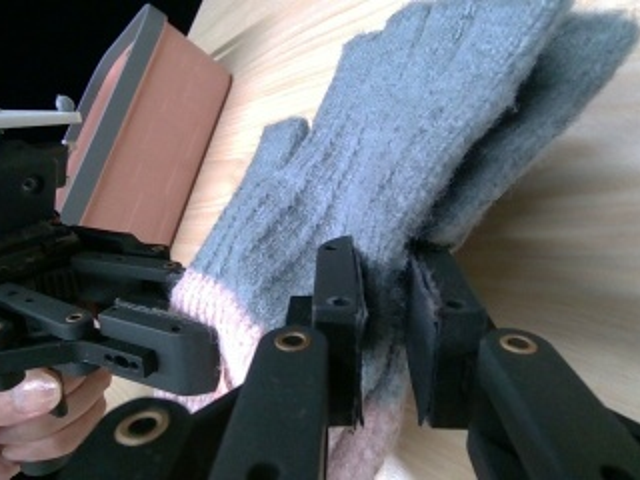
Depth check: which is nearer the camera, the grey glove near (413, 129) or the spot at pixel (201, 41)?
The grey glove near (413, 129).

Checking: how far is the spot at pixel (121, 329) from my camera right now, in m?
0.141 metres.

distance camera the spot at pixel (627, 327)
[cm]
11.4 centimetres.

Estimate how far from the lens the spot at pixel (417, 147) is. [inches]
3.8 inches.

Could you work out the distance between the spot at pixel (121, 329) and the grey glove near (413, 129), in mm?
109 millimetres.

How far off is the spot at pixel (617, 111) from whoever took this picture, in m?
0.136 metres.

